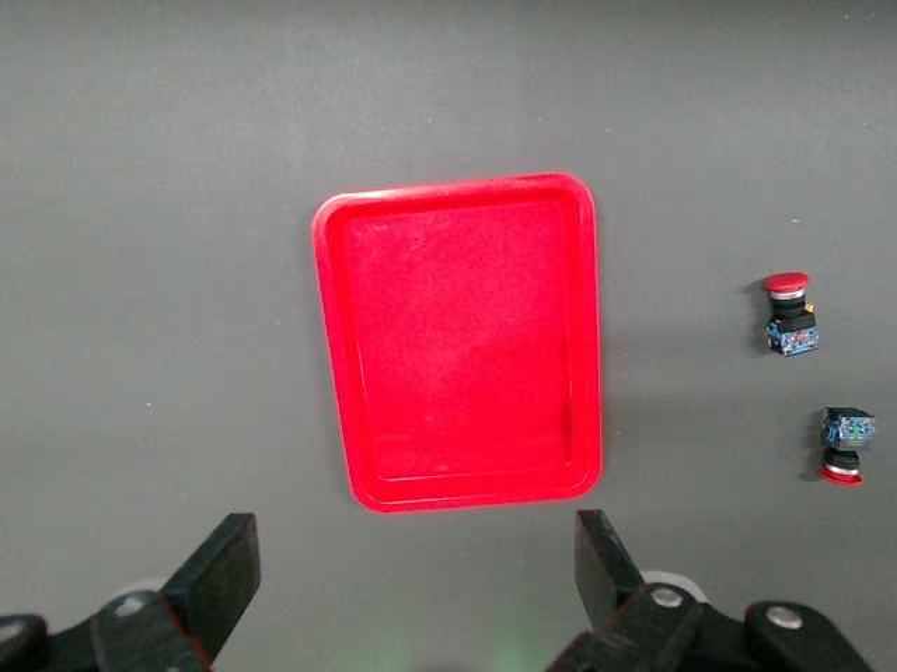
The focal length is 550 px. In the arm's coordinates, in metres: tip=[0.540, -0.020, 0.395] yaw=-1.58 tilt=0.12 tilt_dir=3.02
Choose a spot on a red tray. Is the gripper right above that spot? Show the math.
Red tray: at (464, 342)
Going straight down, the gripper lands at: (447, 320)
Error right in the picture ≈ 0.016 m
Error up in the picture ≈ -0.023 m
Picture right, in the arm's axes = (cos(yaw), sin(yaw)) = (cos(-1.58), sin(-1.58)) = (-0.009, -1.000)
Picture up, in the arm's axes = (-sin(yaw), cos(yaw)) = (1.000, -0.009)
Move = error right × picture right + error up × picture up = 0.016 × (-0.009, -1.000) + (-0.023) × (1.000, -0.009) = (-0.023, -0.016) m
New position = tip + move = (0.540, -0.020) + (-0.023, -0.016) = (0.517, -0.036) m
Distance to move = √((-0.023)² + (-0.016)²) = 0.028 m
Lined up (within 0.02 m)? 0.028 ≥ 0.02, so no
